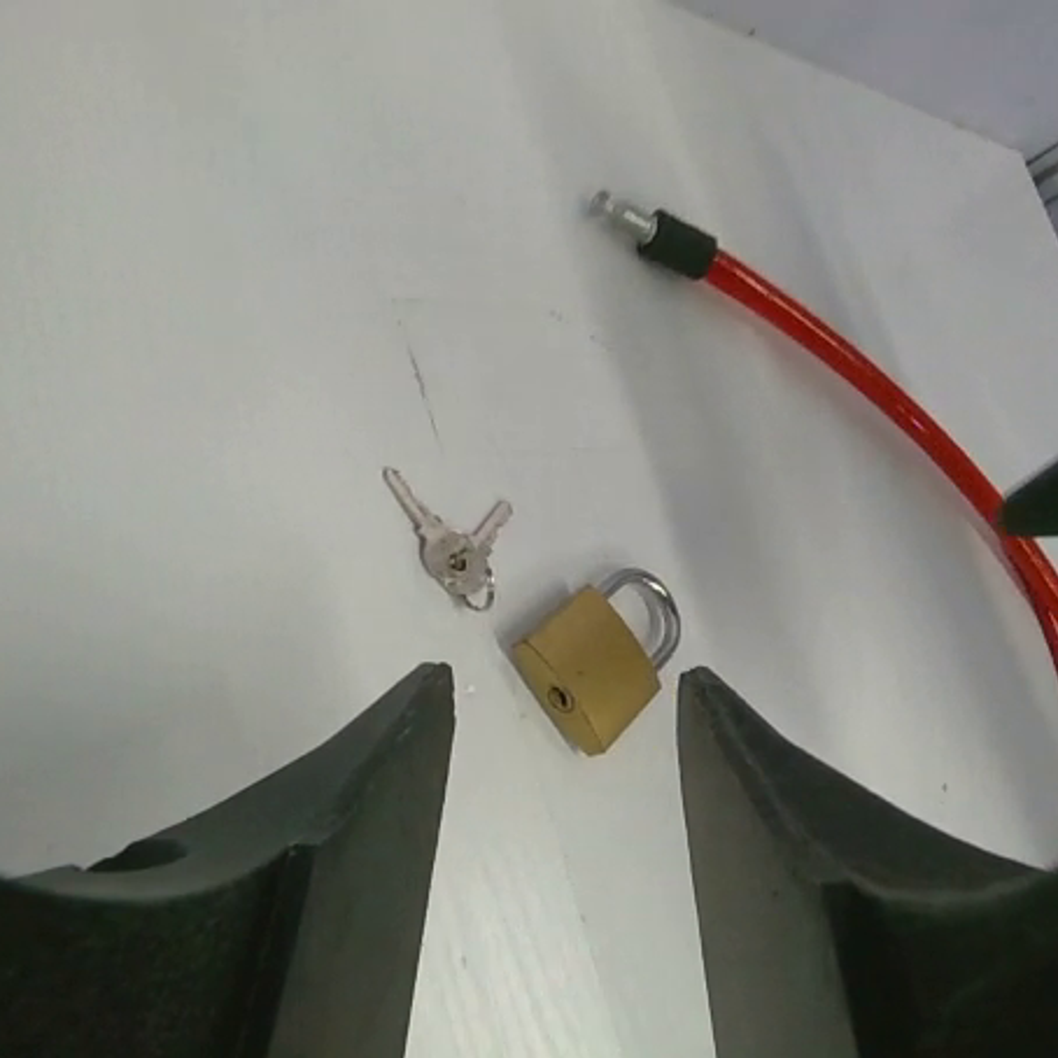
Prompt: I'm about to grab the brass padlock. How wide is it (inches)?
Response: About 1.4 in.

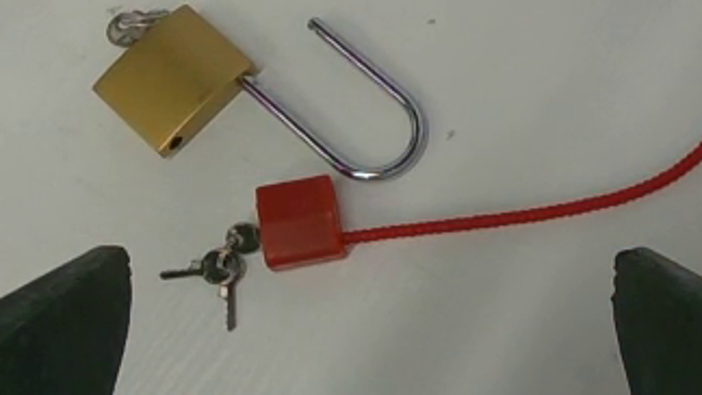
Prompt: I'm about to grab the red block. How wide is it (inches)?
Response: About 1.2 in.

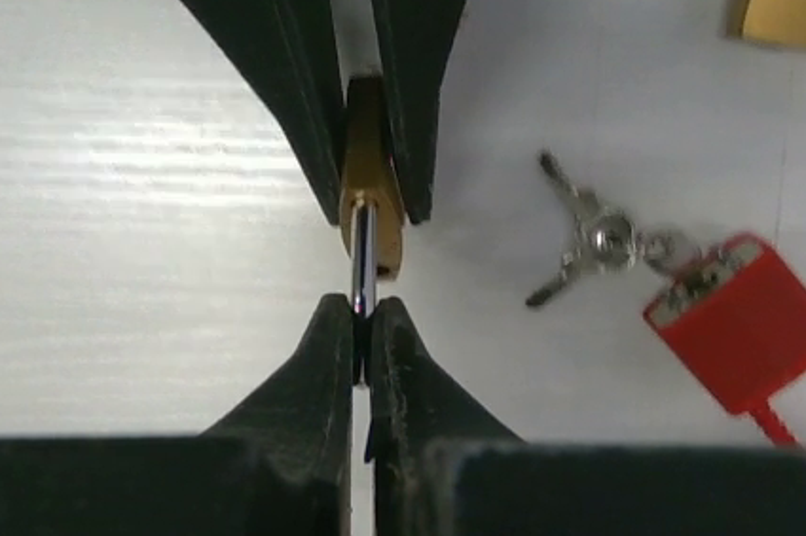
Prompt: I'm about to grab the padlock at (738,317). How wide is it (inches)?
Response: About 1.3 in.

